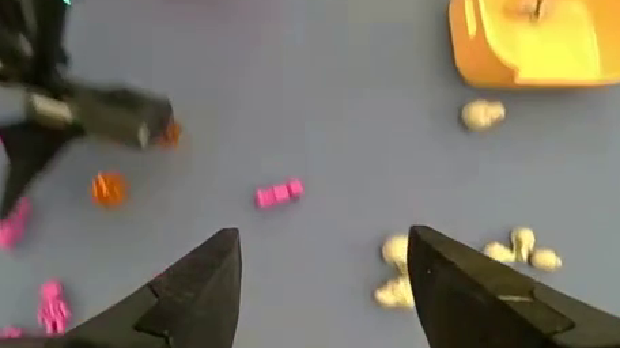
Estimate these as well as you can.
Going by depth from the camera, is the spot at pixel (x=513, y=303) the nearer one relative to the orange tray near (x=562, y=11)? yes
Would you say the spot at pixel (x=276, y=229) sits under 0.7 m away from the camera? yes
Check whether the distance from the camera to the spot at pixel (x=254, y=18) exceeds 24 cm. yes
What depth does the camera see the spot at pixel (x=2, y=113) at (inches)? That's 11.5 in.
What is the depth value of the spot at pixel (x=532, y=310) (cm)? I'd say 6.7 cm.
